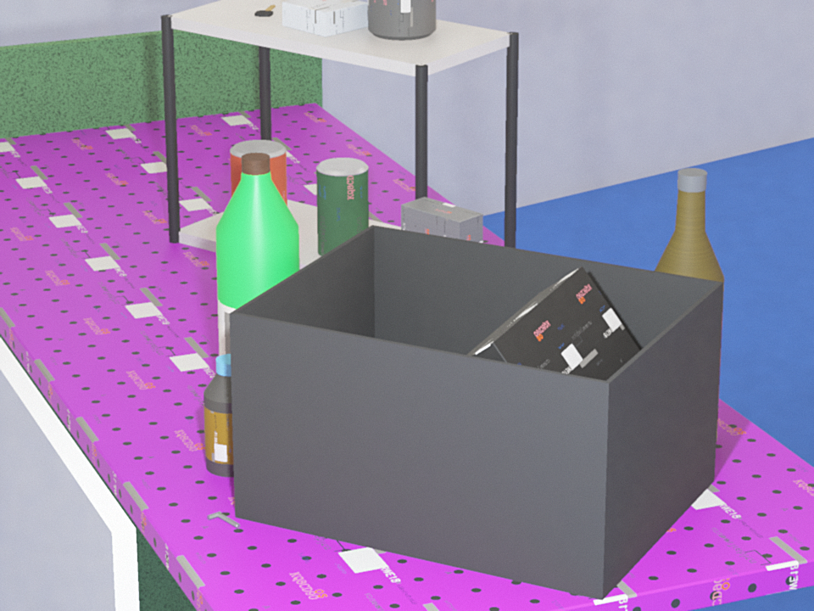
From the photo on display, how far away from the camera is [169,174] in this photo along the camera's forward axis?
325.2 centimetres

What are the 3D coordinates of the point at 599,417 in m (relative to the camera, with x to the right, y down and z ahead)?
(0.176, 0.103, 2.267)

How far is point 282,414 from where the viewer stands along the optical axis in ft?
7.974

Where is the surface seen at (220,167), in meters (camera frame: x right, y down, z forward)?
(-0.270, -0.200, 3.598)

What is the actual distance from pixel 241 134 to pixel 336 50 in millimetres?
745

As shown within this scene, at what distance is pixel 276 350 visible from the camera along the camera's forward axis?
240.9 centimetres

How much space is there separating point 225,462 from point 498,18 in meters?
3.615

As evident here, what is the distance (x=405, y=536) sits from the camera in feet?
7.905

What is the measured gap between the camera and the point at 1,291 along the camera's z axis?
311.4cm

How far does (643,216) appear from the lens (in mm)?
6213

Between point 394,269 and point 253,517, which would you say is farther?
point 394,269

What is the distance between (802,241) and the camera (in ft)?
19.802

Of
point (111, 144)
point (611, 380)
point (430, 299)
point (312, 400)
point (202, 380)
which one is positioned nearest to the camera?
point (611, 380)

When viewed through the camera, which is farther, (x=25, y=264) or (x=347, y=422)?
(x=25, y=264)

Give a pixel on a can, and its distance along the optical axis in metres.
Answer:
(341, 201), 3.136 metres

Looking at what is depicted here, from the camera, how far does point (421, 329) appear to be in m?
2.679

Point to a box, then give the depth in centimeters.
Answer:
[325,16], 307.2 centimeters

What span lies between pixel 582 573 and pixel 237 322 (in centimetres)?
41.5

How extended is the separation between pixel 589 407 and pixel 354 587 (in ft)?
0.954
